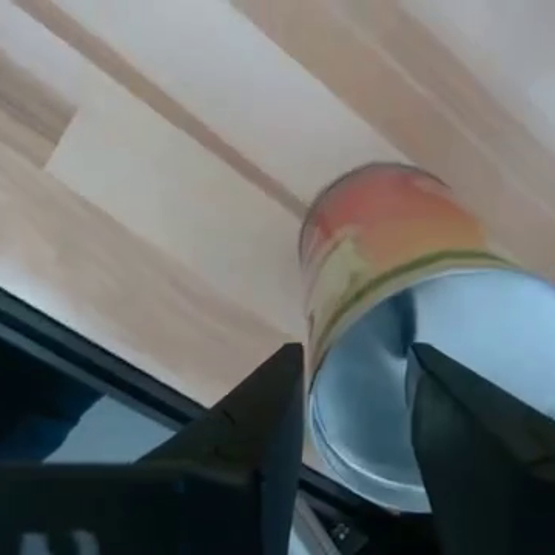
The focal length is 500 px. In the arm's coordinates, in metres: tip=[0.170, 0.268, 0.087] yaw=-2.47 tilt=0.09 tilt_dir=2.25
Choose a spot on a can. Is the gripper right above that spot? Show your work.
Can: pixel (406, 278)
Spot straight below the gripper: (352, 355)
Error right in the image ≈ 0.010 m
Error up in the image ≈ 0.019 m
Image right, in the arm's axes = (cos(yaw), sin(yaw)) = (cos(-2.47), sin(-2.47)) = (-0.783, -0.622)
Image up, in the arm's axes = (-sin(yaw), cos(yaw)) = (0.622, -0.783)
Move = error right × image right + error up × image up = 0.010 × (-0.783, -0.622) + 0.019 × (0.622, -0.783) = (0.004, -0.021) m
Goal = tip + move = (0.170, 0.268) + (0.004, -0.021) = (0.174, 0.247) m
Length of the move = √(0.004² + (-0.021)²) = 0.021 m
Lined up (within 0.02 m)? 0.021 ≥ 0.02, so no
